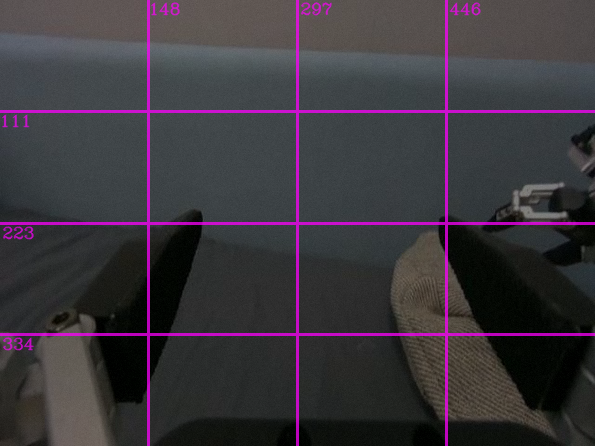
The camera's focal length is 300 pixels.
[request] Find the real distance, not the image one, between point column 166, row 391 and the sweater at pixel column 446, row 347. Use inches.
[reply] 15.7
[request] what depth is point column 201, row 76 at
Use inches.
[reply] 28.3
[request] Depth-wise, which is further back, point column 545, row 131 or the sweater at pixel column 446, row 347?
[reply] point column 545, row 131
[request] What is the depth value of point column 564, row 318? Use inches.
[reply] 2.9
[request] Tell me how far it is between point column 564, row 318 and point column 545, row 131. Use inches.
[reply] 30.0
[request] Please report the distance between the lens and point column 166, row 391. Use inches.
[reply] 17.0
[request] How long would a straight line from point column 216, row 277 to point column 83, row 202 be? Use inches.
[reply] 18.3
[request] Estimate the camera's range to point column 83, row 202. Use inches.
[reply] 32.1
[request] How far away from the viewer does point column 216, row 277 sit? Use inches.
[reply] 24.9
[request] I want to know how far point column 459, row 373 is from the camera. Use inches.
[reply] 15.5
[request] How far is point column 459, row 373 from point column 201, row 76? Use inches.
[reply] 26.9
